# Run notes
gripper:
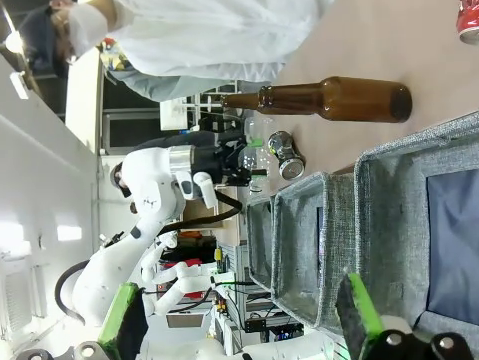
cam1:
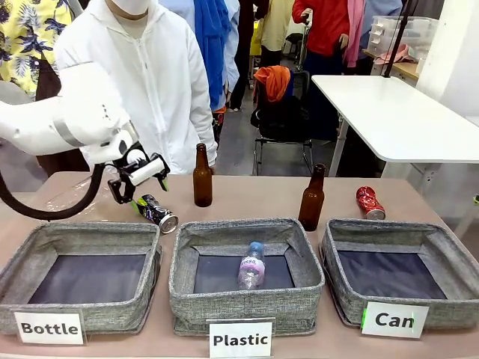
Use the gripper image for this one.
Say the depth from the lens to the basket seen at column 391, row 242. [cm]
41.5 cm

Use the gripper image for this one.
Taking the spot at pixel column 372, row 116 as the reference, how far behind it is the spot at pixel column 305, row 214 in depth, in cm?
30.6 cm

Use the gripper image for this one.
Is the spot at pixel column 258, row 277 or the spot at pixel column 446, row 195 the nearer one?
The spot at pixel column 446, row 195

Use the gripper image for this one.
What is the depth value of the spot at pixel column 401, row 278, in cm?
41.1 cm

